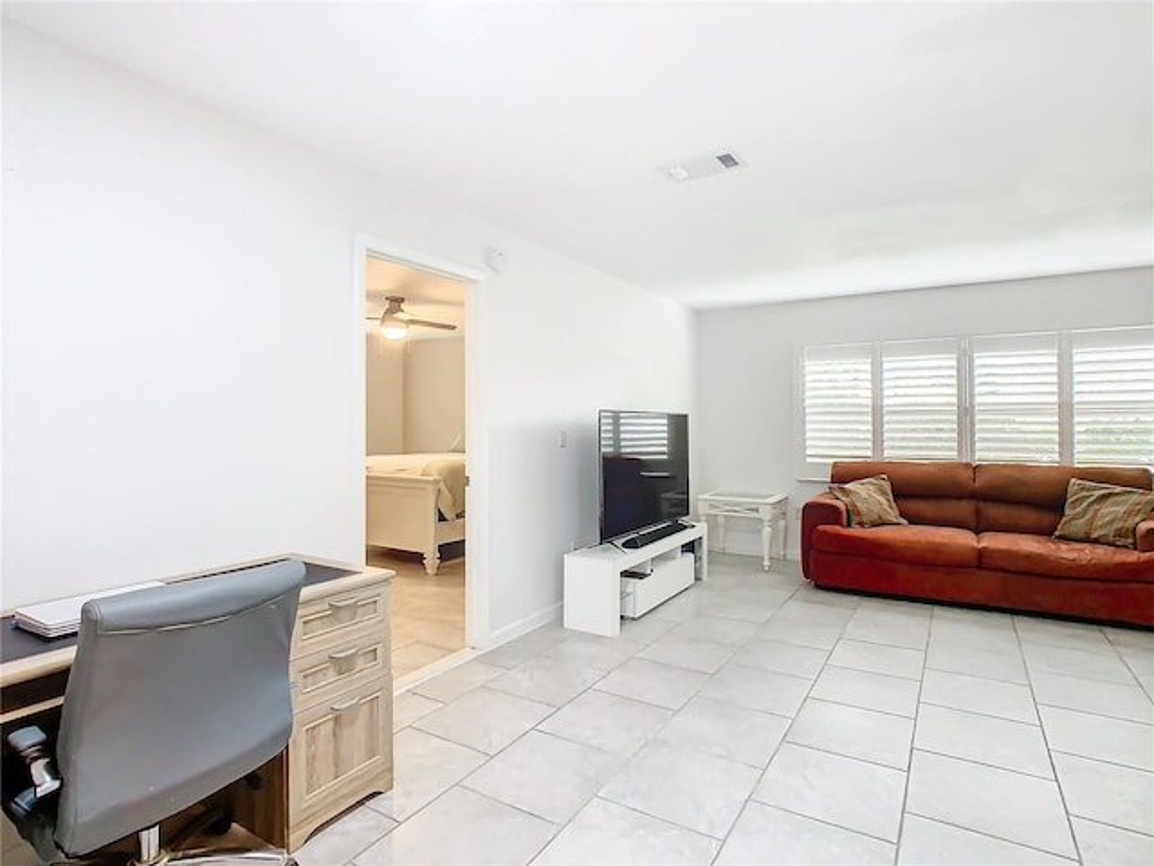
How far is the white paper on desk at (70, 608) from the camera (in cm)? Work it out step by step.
Edge pixels: (13, 616), (162, 584)
Real span ≈ 39.3 cm
Apparent span = √((162 − 13)² + (616 − 584)²) = 152 px
Focal length ≈ 650 px
Depth = focal length × real span ÷ apparent span = 650 × 39.3 ÷ 152 = 168.1 cm
